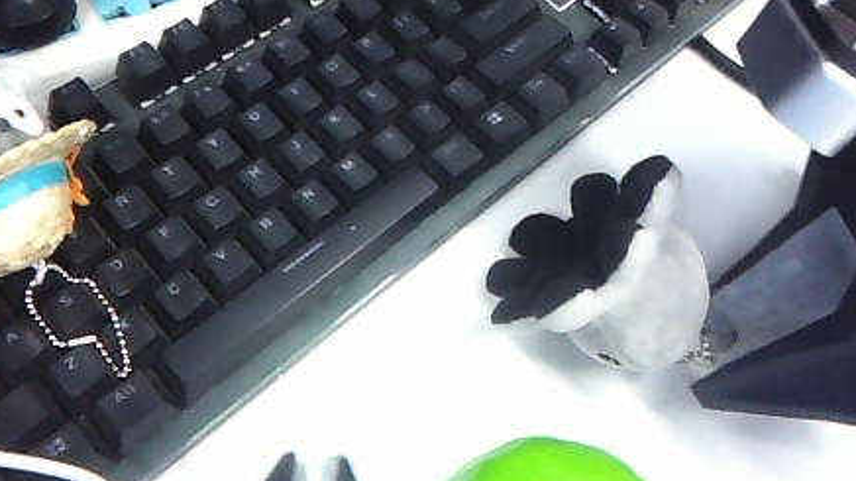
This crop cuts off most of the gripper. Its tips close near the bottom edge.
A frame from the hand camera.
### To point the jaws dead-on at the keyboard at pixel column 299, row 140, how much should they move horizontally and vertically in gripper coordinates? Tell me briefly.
It's 3.1 cm left and 9.2 cm down.

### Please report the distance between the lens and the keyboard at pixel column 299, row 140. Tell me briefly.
Its depth is about 33.5 cm.

